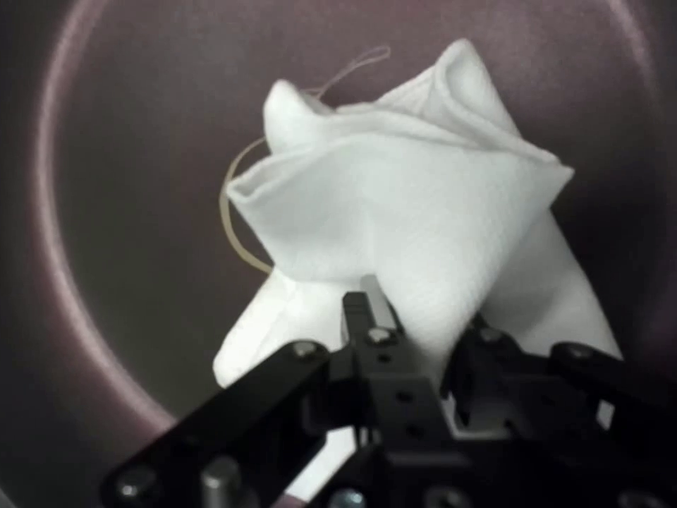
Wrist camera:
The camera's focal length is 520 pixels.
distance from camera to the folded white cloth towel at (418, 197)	14.2 centimeters
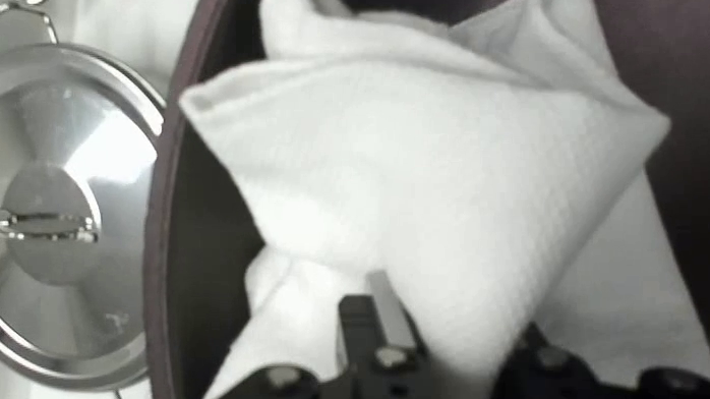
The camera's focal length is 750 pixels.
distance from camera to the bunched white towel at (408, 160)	14.8 centimeters
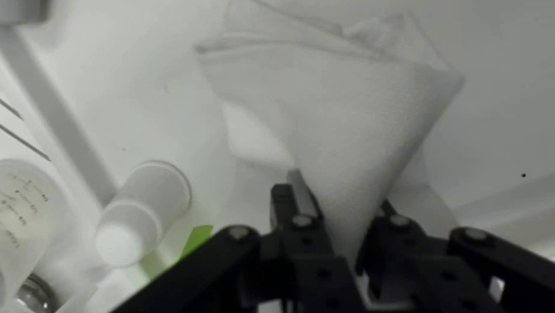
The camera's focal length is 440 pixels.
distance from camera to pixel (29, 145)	28.7 centimeters
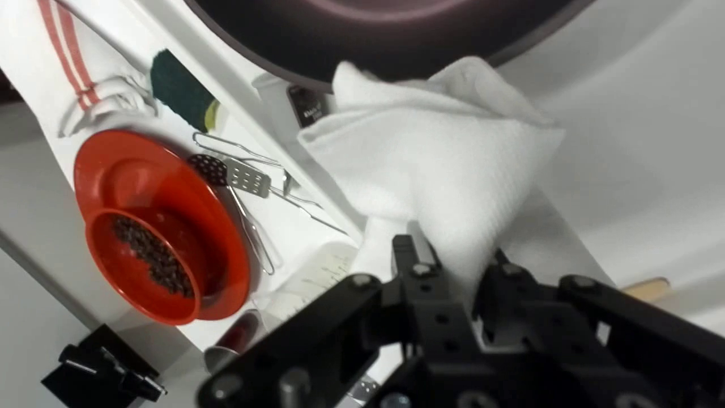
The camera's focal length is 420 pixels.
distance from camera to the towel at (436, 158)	14.2 centimeters
